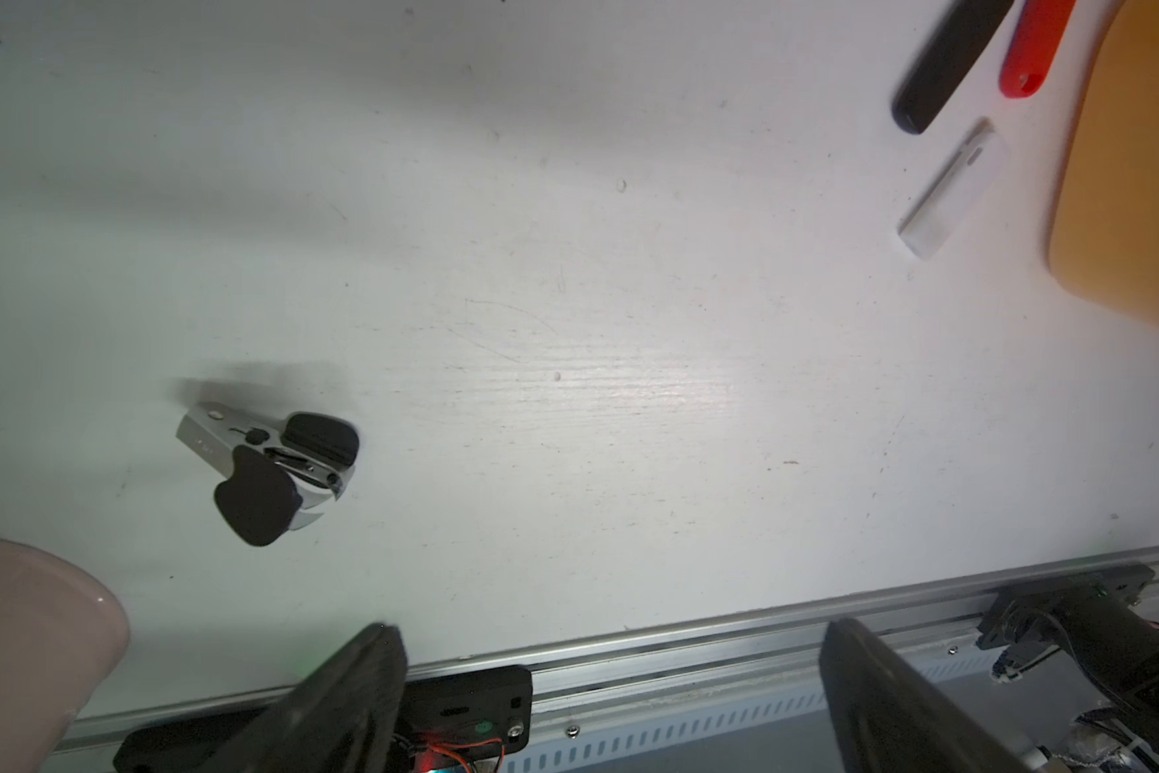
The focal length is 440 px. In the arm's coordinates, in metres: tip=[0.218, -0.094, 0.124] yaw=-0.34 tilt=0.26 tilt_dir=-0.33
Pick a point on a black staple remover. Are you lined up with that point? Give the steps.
Black staple remover: pixel (271, 465)
Spot straight below the gripper: (550, 391)
Gap right in the image ≈ -0.095 m
Gap up in the image ≈ 0.004 m
Image right, in the arm's axes = (cos(yaw), sin(yaw)) = (cos(-0.34), sin(-0.34)) = (0.943, -0.333)
Image up, in the arm's axes = (-sin(yaw), cos(yaw)) = (0.333, 0.943)
Move = gap right × image right + gap up × image up = -0.095 × (0.943, -0.333) + 0.004 × (0.333, 0.943) = (-0.088, 0.035) m
Goal = tip + move = (0.218, -0.094) + (-0.088, 0.035) = (0.130, -0.059) m
Length of the move = √((-0.088)² + 0.035²) = 0.095 m
Lined up (within 0.02 m)? 0.095 ≥ 0.02, so no
